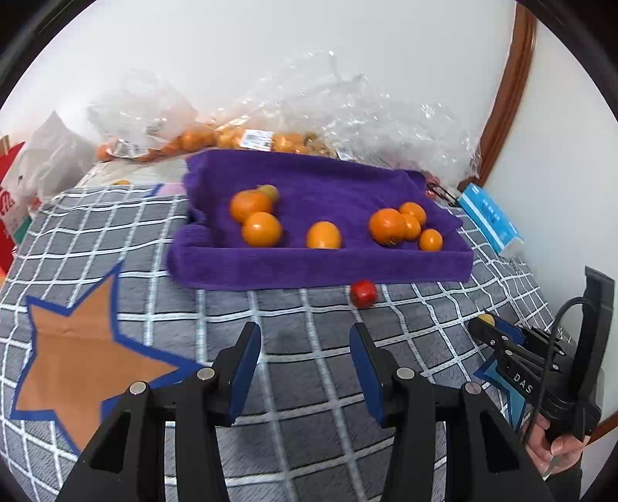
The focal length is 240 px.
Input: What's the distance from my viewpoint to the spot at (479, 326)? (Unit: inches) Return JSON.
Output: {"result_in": 7.1}
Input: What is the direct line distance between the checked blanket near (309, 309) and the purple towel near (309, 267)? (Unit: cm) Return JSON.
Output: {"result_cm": 3.4}
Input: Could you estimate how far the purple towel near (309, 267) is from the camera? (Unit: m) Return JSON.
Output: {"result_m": 0.186}
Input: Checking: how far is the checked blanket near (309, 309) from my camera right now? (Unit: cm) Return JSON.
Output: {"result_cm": 18.7}
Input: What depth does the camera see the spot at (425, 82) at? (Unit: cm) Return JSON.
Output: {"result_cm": 38.2}
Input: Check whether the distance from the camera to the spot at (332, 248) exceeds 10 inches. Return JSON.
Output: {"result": false}
